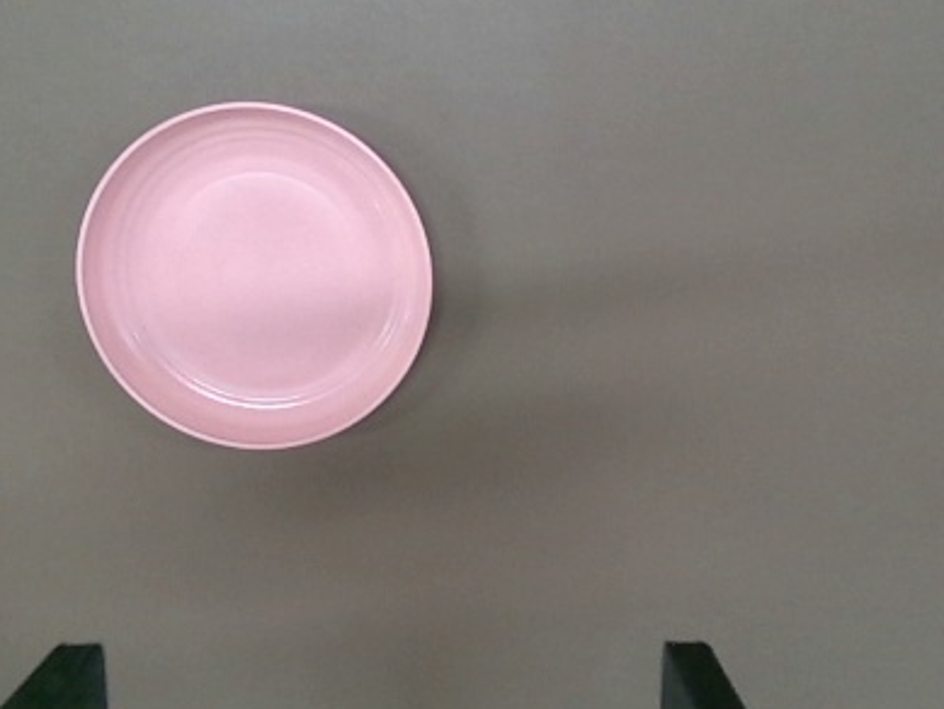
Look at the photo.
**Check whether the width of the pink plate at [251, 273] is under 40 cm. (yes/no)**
Yes.

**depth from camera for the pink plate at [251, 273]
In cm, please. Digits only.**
54.3

